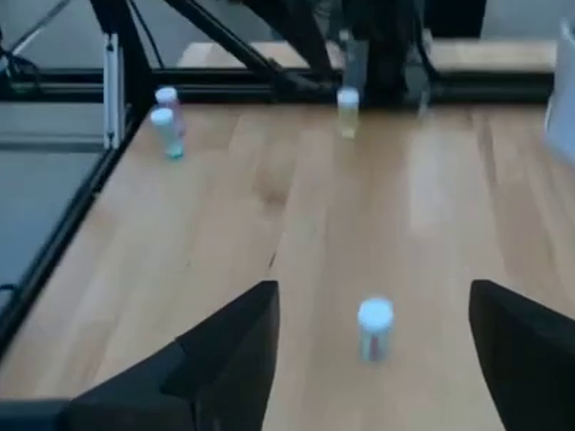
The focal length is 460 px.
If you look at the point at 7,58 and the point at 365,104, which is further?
the point at 7,58

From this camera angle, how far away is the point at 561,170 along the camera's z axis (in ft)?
1.740

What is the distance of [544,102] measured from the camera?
2.037 ft

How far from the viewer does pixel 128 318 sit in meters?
0.465

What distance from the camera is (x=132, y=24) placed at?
2.146ft

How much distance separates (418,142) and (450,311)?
26.0 cm

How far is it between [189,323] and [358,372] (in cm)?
16.7

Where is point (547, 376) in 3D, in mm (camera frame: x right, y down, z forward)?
(45, 28, 75)

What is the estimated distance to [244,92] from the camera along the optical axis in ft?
2.288

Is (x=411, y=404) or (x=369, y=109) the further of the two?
(x=369, y=109)

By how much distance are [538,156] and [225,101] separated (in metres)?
0.448

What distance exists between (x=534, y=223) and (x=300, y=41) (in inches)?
14.12

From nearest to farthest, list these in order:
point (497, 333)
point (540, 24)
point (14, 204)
point (497, 333)
point (14, 204)
point (540, 24)

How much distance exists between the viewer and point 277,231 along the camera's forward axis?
0.519 meters

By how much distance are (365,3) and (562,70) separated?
0.248 meters

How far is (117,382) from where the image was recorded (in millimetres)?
64

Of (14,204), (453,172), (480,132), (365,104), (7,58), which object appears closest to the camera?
(453,172)

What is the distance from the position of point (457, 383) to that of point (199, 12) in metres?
0.530

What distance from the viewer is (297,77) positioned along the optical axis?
2.190 ft

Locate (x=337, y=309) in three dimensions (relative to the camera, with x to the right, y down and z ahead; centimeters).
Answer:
(4.8, 9.0, 43.8)

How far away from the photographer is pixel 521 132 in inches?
23.16

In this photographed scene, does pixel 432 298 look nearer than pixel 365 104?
Yes

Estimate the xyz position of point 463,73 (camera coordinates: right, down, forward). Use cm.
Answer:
(26.4, -21.4, 66.8)
